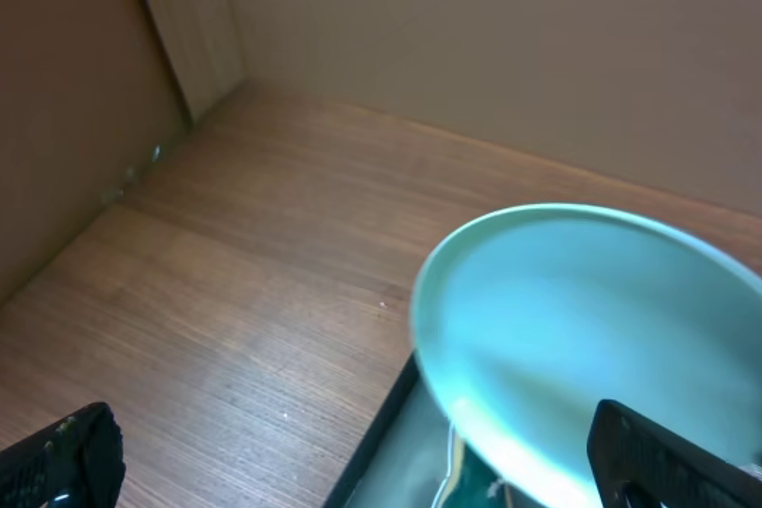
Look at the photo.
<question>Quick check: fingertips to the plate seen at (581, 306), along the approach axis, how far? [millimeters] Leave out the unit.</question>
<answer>124</answer>
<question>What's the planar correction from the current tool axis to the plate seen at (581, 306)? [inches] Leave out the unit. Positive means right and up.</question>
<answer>4.3, -1.9</answer>
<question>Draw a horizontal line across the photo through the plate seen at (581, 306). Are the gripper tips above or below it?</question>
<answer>below</answer>
